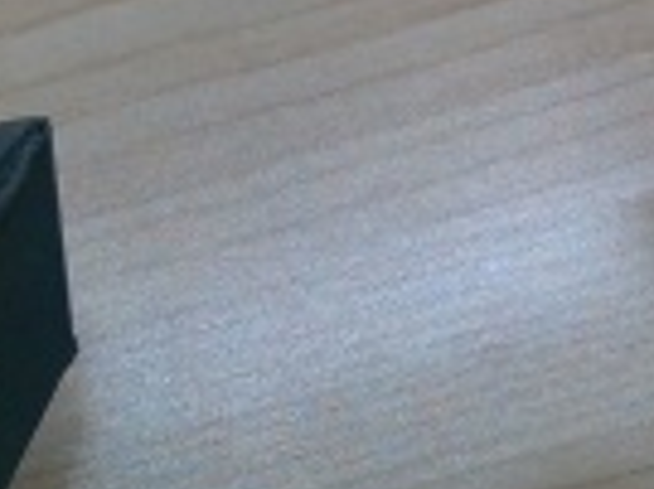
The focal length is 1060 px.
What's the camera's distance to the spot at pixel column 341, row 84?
~5.5 inches
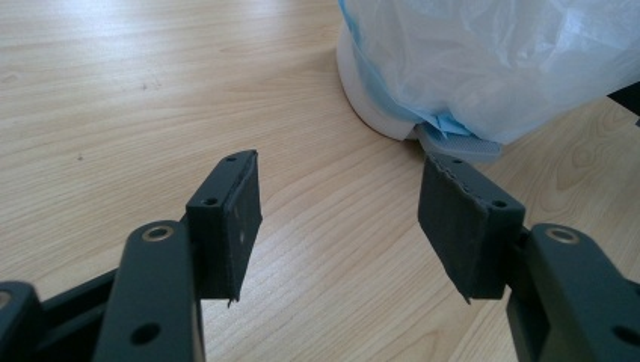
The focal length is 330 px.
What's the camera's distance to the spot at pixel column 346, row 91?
~12.2 inches
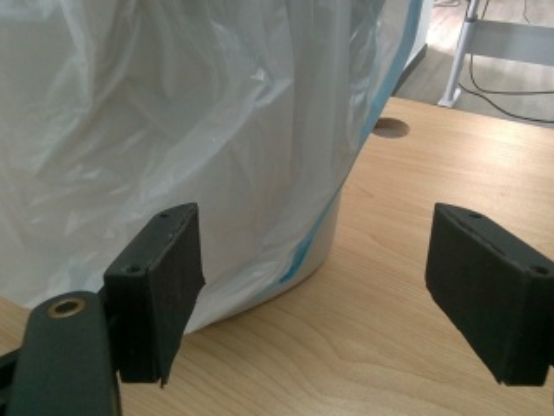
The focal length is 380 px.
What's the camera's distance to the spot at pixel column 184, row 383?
~8.8 inches
